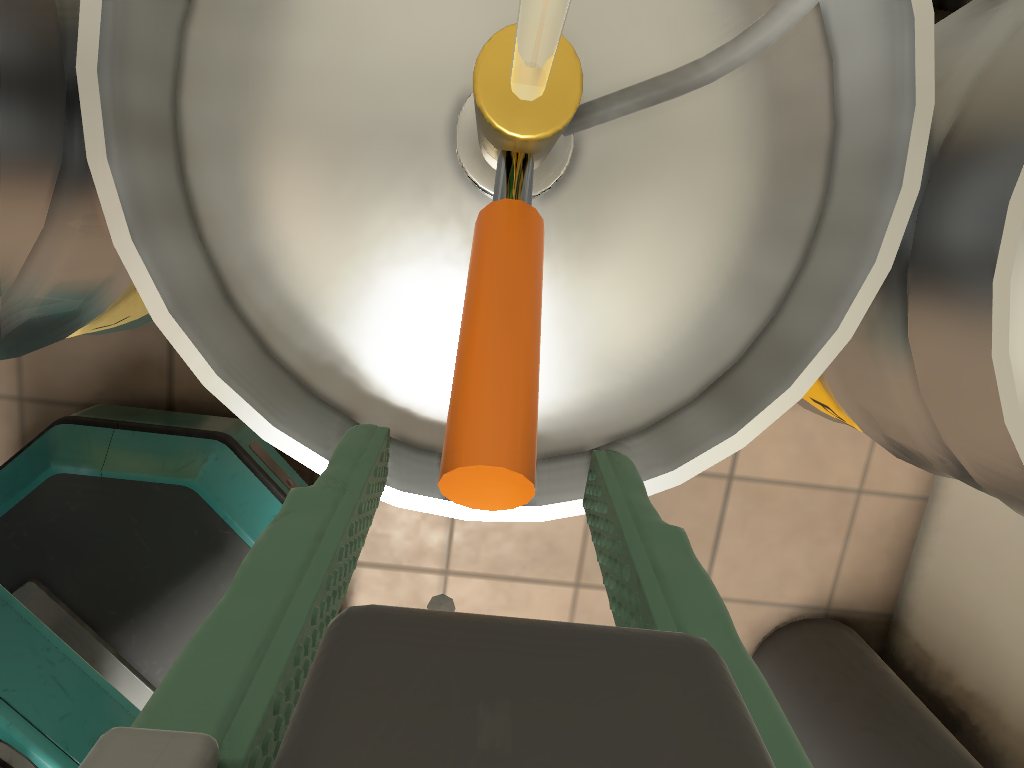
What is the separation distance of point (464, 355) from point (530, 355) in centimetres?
1.8

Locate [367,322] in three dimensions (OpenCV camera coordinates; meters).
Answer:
(-0.083, -0.035, 0.353)

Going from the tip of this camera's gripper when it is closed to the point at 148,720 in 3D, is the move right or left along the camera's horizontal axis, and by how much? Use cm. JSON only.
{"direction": "left", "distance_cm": 3.6}

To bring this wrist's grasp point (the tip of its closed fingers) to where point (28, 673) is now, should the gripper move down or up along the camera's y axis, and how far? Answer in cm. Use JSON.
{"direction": "down", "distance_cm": 19.6}

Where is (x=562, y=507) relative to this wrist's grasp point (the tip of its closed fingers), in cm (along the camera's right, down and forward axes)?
(3.3, 4.4, 16.1)

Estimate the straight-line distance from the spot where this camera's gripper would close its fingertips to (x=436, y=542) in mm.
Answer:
776

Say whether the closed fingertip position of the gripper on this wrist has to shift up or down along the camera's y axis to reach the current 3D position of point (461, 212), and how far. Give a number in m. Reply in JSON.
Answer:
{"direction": "up", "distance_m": 0.115}

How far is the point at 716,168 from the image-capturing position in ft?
1.11

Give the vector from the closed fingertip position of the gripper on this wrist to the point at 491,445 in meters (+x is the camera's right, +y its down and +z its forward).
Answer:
(0.001, -0.008, -0.023)

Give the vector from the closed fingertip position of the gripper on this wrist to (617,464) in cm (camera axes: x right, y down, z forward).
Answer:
(3.3, -0.2, -1.1)

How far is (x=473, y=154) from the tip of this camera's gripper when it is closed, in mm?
194

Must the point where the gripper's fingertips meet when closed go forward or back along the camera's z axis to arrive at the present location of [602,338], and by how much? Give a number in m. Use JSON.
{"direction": "forward", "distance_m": 0.191}

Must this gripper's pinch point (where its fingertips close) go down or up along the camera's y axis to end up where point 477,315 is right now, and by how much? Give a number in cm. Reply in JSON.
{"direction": "up", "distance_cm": 4.2}

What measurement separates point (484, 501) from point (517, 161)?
0.13m

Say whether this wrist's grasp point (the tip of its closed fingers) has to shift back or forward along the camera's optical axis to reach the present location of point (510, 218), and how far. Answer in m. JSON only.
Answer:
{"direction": "forward", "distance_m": 0.028}

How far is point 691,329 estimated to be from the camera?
0.36 m

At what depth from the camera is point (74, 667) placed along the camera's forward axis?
495mm

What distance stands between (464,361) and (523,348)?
0.64 inches

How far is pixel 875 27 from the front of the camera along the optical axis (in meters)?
0.30

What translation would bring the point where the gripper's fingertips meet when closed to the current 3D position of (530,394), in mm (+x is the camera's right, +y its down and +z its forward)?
(11, -20, -7)
